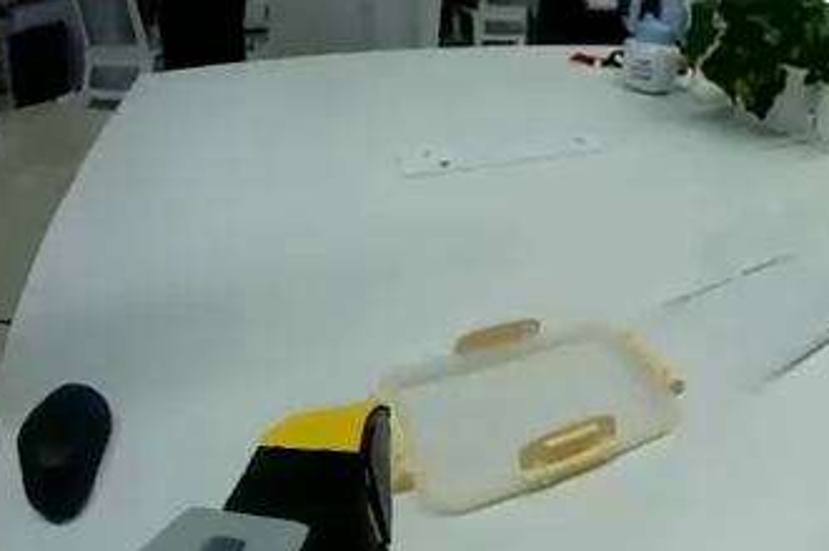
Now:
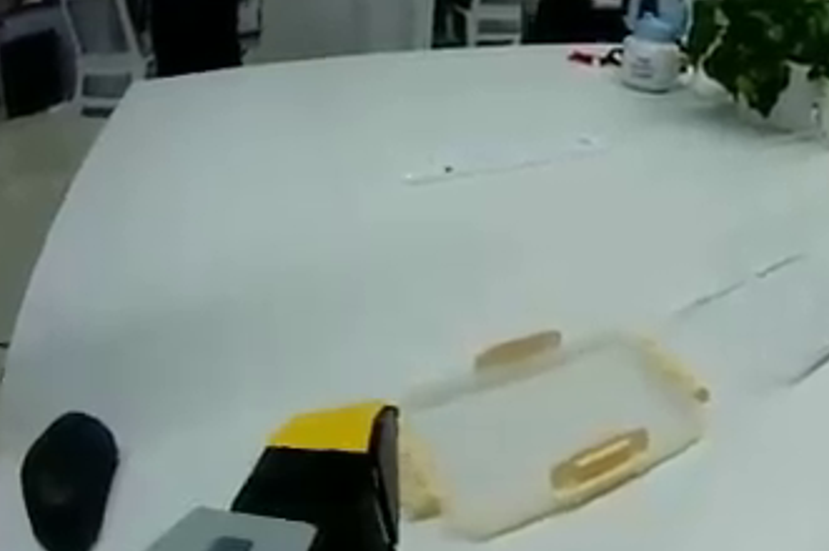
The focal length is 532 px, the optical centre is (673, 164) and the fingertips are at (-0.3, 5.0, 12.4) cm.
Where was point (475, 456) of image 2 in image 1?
[451, 436]
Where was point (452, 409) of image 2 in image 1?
[430, 390]
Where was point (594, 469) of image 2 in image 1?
[562, 451]
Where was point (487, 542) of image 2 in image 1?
[458, 517]
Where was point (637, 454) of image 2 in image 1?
[605, 440]
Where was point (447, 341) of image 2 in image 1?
[432, 328]
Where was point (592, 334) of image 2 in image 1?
[572, 325]
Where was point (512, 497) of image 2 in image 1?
[484, 475]
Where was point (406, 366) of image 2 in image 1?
[392, 350]
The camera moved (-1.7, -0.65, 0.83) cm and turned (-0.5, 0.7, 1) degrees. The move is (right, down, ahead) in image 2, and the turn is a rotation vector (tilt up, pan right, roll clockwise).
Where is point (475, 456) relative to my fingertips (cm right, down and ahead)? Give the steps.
Match in image 1: (451, 436)
Lens distortion: too large to triangulate
Estimated depth ≈ 25.0 cm
Right of the camera ≈ -11.1 cm
Down from the camera ≈ 16.3 cm
From the fingertips = (right, down, depth) - fingertips = (-11.1, 16.3, 25.0) - (-0.3, 5.0, 12.4) = (-10.8, 11.3, 12.6) cm
Is that point where the fingertips would close? no
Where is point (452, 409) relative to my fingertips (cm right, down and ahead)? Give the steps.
Match in image 1: (430, 390)
Lens distortion: too large to triangulate
Estimated depth ≈ 27.7 cm
Right of the camera ≈ -13.4 cm
Down from the camera ≈ 14.8 cm
From the fingertips = (right, down, depth) - fingertips = (-13.4, 14.8, 27.7) - (-0.3, 5.0, 12.4) = (-13.1, 9.8, 15.3) cm
Is that point where the fingertips would close? no
